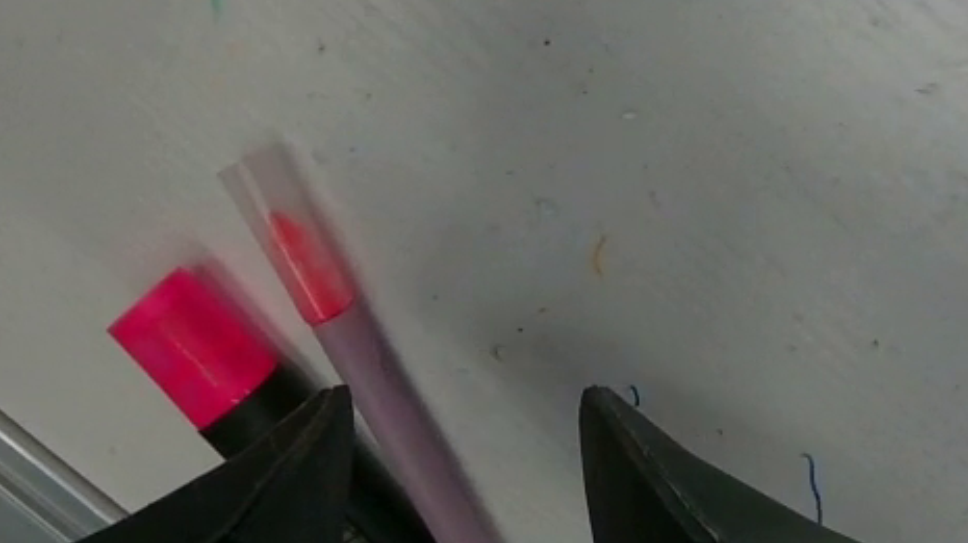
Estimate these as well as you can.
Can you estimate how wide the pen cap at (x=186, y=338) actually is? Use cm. I'd say 3.2 centimeters.
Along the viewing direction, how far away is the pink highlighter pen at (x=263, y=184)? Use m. I'd say 0.181 meters.
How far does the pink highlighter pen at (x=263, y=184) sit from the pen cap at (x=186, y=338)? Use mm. Estimated: 39 millimeters.
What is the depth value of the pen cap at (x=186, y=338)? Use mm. About 183 millimeters.
